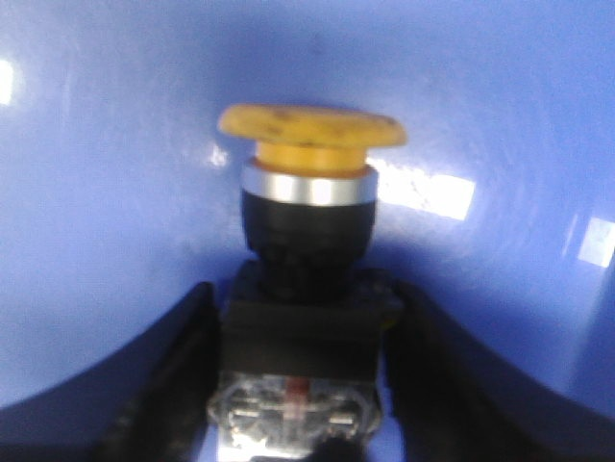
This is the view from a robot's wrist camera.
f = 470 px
Question: I want to know how far the spot at [395, 255] is from the camera. In centimetres, please.
Answer: 12.9 cm

Question: The spot at [353, 442] further away than the spot at [543, 371]? Write 1 for yes and 0 for no.
Answer: 0

Question: Give an estimate of the distance between the spot at [77, 175] and the spot at [543, 371]. In centimetres, please.
Answer: 13.7 cm

Question: depth of the spot at [62, 89]
In centimetres, please.
Answer: 12.0 cm

Question: At what distance from the camera does the spot at [133, 309] appear in centimetres?
Answer: 13.0 cm

Question: How far are the spot at [353, 442] and the spot at [395, 255] from each other in centimetres?
Answer: 4.8 cm

Question: In three-dimensional space, how far apart are the spot at [256, 51] and the spot at [62, 89] in centimetres?
Answer: 5.0 cm

Question: i need the depth for the spot at [77, 175]
In centimetres, please.
Answer: 12.4 cm

